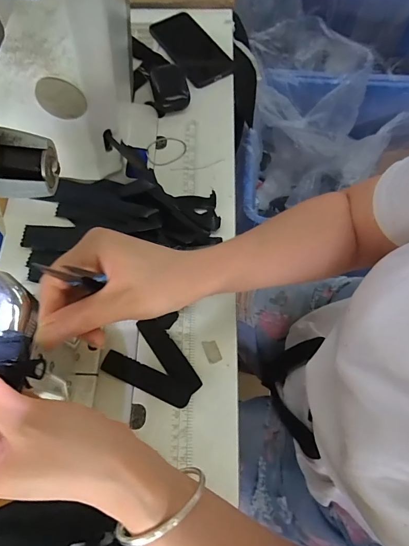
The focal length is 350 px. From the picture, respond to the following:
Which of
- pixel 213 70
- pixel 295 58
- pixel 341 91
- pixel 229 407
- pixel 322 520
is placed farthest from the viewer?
pixel 295 58

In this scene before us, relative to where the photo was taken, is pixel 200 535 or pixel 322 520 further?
pixel 322 520

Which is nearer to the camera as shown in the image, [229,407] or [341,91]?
[229,407]

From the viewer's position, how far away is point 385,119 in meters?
0.86

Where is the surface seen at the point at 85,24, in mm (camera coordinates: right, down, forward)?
(-98, -204, 285)

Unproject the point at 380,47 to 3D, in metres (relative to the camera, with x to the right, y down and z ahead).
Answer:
(0.567, -0.725, 1.110)

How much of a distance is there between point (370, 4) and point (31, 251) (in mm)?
1177

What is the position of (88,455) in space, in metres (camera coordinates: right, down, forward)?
(-0.063, 0.099, 0.188)

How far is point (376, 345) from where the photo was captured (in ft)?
0.88

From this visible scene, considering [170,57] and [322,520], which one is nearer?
[322,520]

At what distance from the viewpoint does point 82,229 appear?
0.43m

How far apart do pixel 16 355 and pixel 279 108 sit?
0.79 meters

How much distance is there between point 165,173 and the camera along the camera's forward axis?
487 mm

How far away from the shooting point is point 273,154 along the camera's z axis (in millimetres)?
1004

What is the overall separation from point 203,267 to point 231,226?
0.667 ft

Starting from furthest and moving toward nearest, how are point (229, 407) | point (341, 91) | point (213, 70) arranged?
point (341, 91)
point (213, 70)
point (229, 407)

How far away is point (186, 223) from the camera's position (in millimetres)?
430

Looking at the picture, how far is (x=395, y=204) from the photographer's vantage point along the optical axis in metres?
0.28

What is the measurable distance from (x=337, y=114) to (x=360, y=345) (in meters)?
0.63

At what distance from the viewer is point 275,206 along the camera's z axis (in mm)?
854

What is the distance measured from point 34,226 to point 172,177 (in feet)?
0.63

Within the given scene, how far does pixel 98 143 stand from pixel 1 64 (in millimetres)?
120

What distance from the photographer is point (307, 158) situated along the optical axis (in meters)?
0.95
